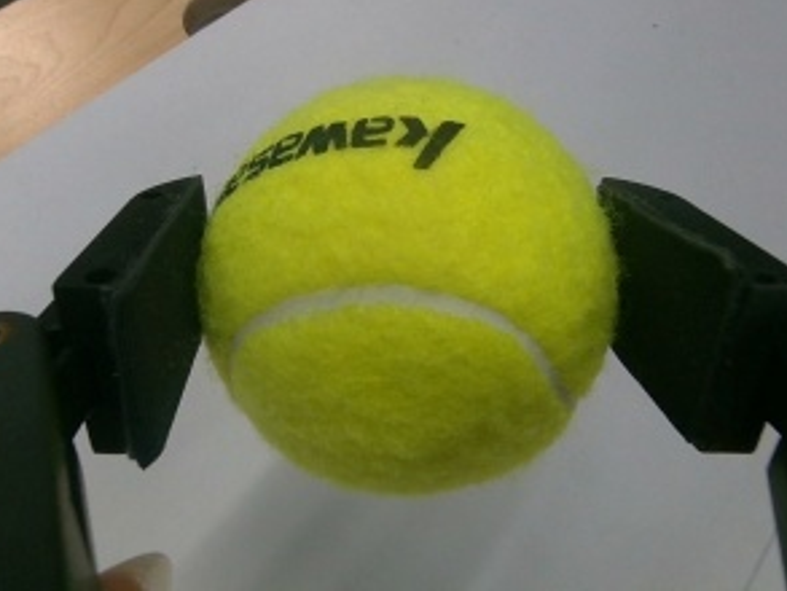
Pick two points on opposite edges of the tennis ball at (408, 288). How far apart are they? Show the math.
True size ≈ 5.3 cm
Opposite edges: (408, 79), (408, 492)
Size in the image = 492 - 79 = 413 px
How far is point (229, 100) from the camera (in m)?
0.252
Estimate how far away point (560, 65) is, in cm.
27.8
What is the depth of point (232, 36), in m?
0.269
